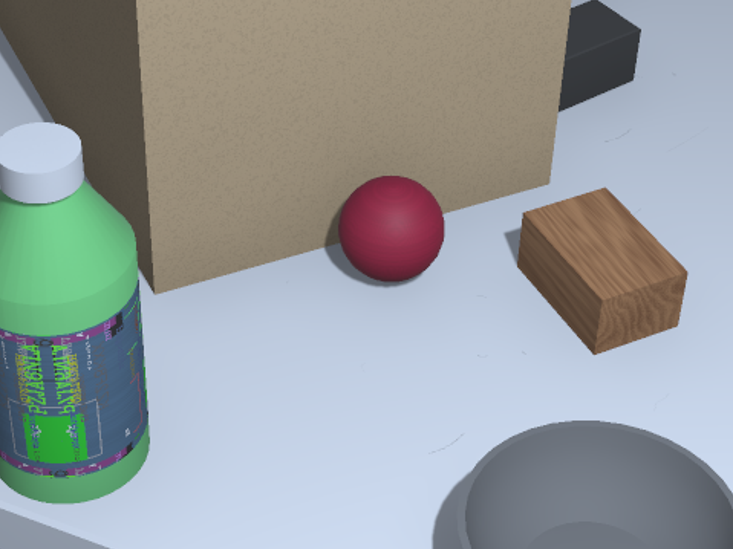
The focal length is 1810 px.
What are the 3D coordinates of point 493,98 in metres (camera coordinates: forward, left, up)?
(0.812, -0.057, 0.079)

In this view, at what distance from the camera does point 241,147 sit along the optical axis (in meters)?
0.764

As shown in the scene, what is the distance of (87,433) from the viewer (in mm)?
678

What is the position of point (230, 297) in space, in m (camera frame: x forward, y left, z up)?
(0.794, 0.060, -0.010)

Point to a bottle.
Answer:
(57,324)

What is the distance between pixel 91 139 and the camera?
828mm

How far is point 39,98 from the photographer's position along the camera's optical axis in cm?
90.4

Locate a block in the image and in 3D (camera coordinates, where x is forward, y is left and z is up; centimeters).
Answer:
(602, 269), at (76.7, -10.0, 0.2)

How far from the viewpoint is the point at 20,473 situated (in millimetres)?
694

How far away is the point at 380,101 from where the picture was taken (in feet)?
2.569

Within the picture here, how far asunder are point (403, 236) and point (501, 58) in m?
0.094

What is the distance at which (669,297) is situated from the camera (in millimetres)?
773

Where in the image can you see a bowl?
(602, 534)

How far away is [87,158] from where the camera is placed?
84.3cm
